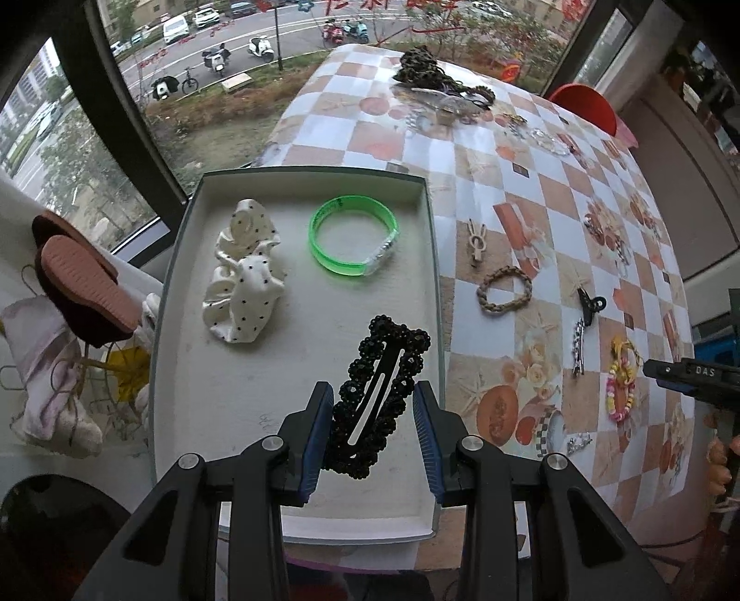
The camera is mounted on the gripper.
| estimated 3D distance, the surface at (x=490, y=271) to the white dotted scrunchie at (x=243, y=278) | 21.4 cm |
| 3D distance between the tray at (x=183, y=259) and the long silver clip at (x=579, y=349) | 38.6 cm |
| sensor-to-white dotted scrunchie at (x=243, y=278) distance | 17.6 cm |
| the surface at (x=490, y=271) distance from lens | 25.6 cm |
| the black beaded hair clip at (x=377, y=399) distance from lens | 11.7 cm |
| camera depth of the long silver clip at (x=579, y=349) | 24.1 cm |
